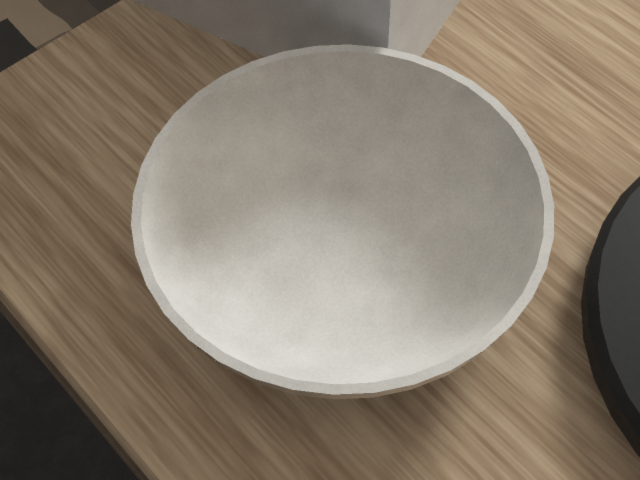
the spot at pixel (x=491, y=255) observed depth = 322 mm
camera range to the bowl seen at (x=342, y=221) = 340 mm
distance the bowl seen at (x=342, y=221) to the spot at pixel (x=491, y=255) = 51 mm
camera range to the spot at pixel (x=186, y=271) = 318 mm
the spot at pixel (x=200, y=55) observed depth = 386 mm
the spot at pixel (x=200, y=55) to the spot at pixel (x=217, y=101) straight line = 57 mm
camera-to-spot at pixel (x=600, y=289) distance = 313 mm
